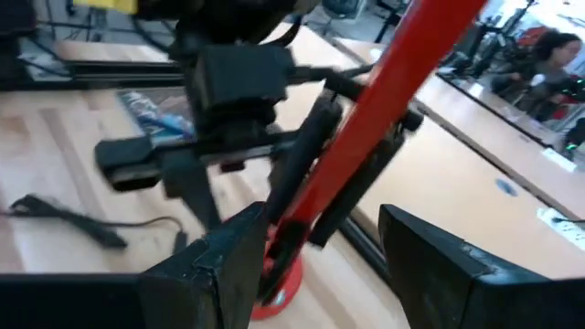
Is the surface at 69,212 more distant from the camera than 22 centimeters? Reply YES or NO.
YES.

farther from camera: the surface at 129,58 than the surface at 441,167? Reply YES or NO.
NO.

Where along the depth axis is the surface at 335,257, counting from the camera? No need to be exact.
It's 50 centimeters away.

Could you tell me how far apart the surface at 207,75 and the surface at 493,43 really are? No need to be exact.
Roughly 352 centimeters in a straight line.

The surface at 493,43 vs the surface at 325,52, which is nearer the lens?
The surface at 325,52 is closest.

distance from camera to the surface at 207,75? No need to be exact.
Roughly 17 centimeters.

